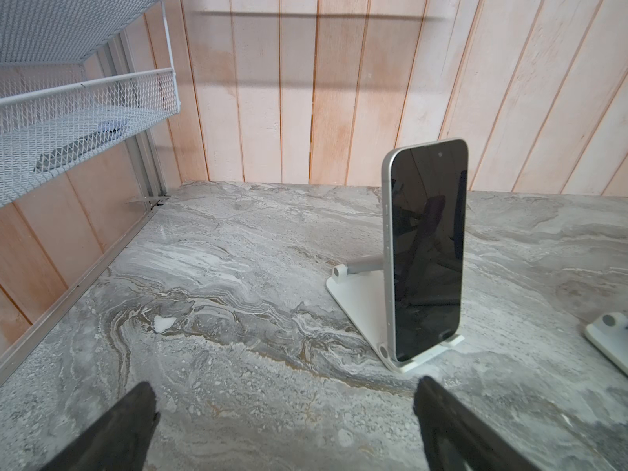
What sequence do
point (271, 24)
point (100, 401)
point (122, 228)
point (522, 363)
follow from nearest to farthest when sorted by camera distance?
point (100, 401)
point (522, 363)
point (271, 24)
point (122, 228)

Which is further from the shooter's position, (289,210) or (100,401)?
(289,210)

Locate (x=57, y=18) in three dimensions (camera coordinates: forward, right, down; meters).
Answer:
(0.226, -0.240, -0.190)

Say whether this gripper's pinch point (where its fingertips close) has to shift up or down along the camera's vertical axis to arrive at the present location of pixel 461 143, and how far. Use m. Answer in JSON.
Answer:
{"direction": "up", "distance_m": 0.112}

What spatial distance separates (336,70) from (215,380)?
16.14 inches

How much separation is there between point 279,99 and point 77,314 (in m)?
0.377

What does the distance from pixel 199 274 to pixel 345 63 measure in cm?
34.8

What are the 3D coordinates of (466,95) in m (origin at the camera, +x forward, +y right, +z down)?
(0.430, 0.224, -0.194)

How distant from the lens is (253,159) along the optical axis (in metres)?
0.467

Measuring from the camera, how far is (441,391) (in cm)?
8.7

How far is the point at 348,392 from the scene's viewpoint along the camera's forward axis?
0.667 ft

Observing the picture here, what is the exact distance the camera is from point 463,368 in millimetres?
229

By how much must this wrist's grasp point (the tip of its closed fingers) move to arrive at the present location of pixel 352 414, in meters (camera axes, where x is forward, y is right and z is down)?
(0.100, 0.039, 0.068)

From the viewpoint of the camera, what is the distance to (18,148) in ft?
0.512

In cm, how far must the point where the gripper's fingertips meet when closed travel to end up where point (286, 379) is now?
12.7

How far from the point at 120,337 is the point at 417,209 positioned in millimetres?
268

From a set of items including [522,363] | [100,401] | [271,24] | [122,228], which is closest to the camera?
[100,401]

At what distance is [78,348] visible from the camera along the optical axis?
0.208 meters

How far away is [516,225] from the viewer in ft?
1.359

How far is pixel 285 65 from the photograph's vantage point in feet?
1.311

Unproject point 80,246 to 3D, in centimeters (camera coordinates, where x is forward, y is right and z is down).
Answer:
(33.1, -32.6, 1.4)

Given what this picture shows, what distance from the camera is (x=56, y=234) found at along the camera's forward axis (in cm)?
29.7

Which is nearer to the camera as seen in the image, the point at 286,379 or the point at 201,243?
the point at 286,379

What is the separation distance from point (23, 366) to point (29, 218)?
162mm

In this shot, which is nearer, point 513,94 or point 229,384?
point 229,384

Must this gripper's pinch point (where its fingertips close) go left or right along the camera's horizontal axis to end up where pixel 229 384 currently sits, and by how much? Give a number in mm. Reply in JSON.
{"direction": "left", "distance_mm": 55}

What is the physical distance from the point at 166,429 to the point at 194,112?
0.420 meters
